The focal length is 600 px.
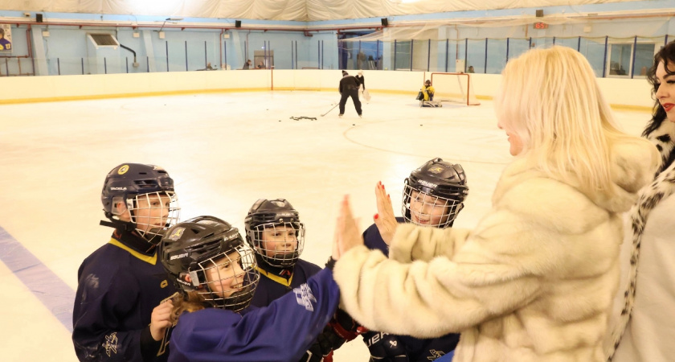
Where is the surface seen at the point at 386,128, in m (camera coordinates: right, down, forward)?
(1.08, -1.15, 13.14)

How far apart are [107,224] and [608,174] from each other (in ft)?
5.85

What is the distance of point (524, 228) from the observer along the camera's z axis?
3.93ft

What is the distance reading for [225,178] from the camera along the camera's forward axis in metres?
7.83

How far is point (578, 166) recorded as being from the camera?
3.98 ft

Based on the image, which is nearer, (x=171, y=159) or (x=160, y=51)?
(x=171, y=159)

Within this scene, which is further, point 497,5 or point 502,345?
point 497,5

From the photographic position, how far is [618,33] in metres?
20.5

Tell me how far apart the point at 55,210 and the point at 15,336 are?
3042mm

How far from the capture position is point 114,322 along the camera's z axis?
7.04 feet

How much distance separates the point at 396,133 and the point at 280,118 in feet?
12.3

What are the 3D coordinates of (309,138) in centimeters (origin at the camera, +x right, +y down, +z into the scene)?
(-53, -81, 1150)

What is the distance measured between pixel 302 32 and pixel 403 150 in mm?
23877

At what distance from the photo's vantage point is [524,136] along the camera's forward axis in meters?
1.37

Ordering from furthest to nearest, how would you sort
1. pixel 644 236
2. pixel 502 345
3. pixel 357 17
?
1. pixel 357 17
2. pixel 644 236
3. pixel 502 345

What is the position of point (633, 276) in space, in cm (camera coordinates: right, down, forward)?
(78, 25, 159)

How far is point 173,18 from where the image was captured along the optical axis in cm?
2734

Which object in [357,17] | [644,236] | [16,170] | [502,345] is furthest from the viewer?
[357,17]

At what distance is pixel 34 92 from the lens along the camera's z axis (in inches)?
757

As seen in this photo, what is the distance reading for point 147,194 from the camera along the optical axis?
237 cm

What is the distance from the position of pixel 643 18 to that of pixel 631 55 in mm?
2456

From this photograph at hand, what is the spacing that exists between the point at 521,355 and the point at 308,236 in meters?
4.14

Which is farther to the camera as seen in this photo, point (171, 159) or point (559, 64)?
point (171, 159)
